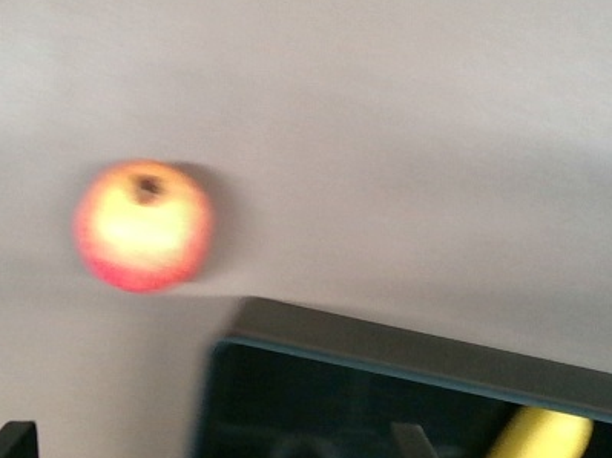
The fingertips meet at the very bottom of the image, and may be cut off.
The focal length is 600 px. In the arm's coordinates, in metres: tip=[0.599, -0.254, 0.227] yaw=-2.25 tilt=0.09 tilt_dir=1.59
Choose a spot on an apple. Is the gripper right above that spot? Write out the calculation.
Apple: at (144, 216)
Going straight down, the gripper lands at: (259, 271)
Error right in the picture ~ -0.057 m
Error up in the picture ~ 0.047 m
Picture right, in the arm's axes = (cos(yaw), sin(yaw)) = (cos(-2.25), sin(-2.25)) = (-0.628, -0.778)
Picture up, in the arm's axes = (-sin(yaw), cos(yaw)) = (0.778, -0.628)
Move = error right * picture right + error up * picture up = -0.057 * (-0.628, -0.778) + 0.047 * (0.778, -0.628) = (0.072, 0.015) m
Target = tip + move = (0.599, -0.254) + (0.072, 0.015) = (0.671, -0.239) m
Length of the move = sqrt(0.072**2 + 0.015**2) = 0.074 m
Lined up (within 0.02 m)? 0.074 >= 0.02, so no
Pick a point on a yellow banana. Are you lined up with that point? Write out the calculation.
Yellow banana: at (537, 452)
Going straight down, the gripper lands at: (259, 271)
Error right in the picture ~ 0.171 m
Error up in the picture ~ -0.106 m
Picture right, in the arm's axes = (cos(yaw), sin(yaw)) = (cos(-2.25), sin(-2.25)) = (-0.628, -0.778)
Picture up, in the arm's axes = (-sin(yaw), cos(yaw)) = (0.778, -0.628)
Move = error right * picture right + error up * picture up = 0.171 * (-0.628, -0.778) + (-0.106) * (0.778, -0.628) = (-0.190, -0.066) m
Target = tip + move = (0.599, -0.254) + (-0.190, -0.066) = (0.409, -0.320) m
Length of the move = sqrt((-0.190)**2 + (-0.066)**2) = 0.201 m
Lined up (within 0.02 m)? 0.201 >= 0.02, so no
